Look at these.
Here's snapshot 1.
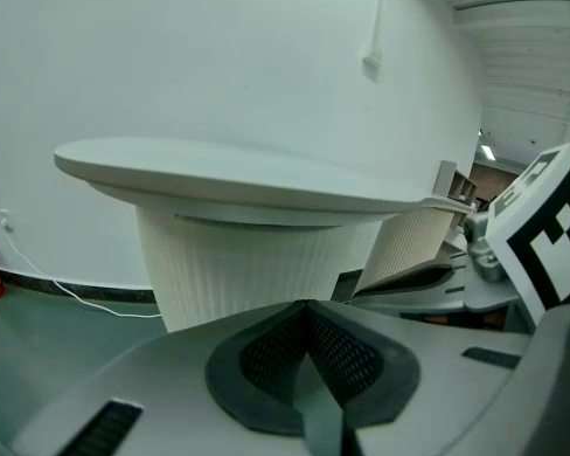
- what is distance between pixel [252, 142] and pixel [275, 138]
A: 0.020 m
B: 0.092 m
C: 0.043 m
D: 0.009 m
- B
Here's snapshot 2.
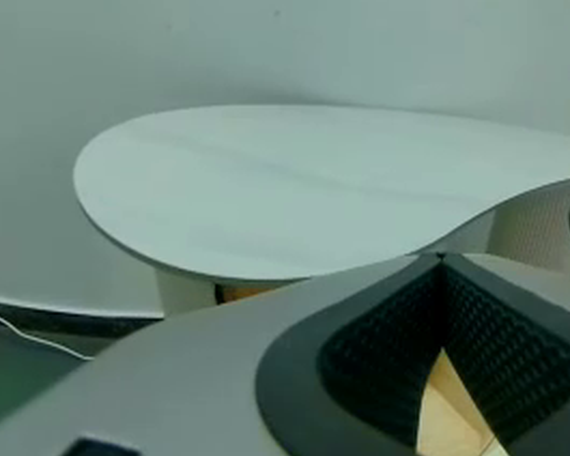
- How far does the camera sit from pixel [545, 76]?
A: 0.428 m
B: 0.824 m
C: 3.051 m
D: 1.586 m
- B
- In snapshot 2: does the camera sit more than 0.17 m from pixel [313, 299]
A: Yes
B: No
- B
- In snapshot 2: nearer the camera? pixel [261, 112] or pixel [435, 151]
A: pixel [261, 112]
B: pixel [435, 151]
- B
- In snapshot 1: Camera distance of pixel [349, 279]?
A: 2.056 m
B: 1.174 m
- B
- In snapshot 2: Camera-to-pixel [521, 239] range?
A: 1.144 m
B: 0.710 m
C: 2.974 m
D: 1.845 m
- B
